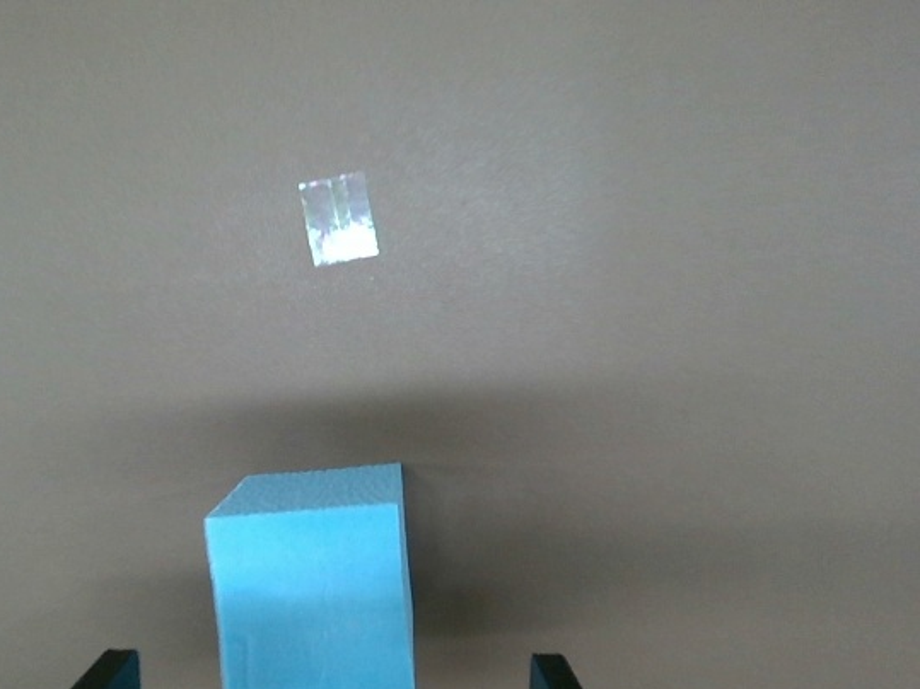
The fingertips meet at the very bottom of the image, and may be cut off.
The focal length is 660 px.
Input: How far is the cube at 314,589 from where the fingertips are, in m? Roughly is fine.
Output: Approximately 0.03 meters.
